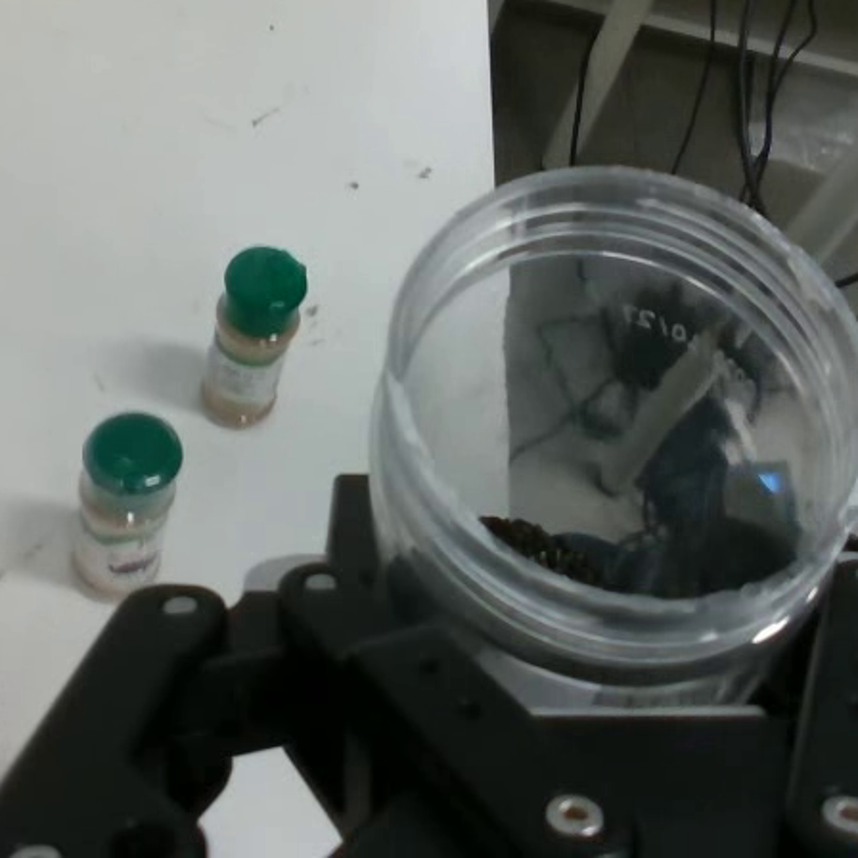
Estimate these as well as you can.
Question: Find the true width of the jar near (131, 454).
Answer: Maybe 3cm.

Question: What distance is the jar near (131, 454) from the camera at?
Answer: Its depth is about 44cm.

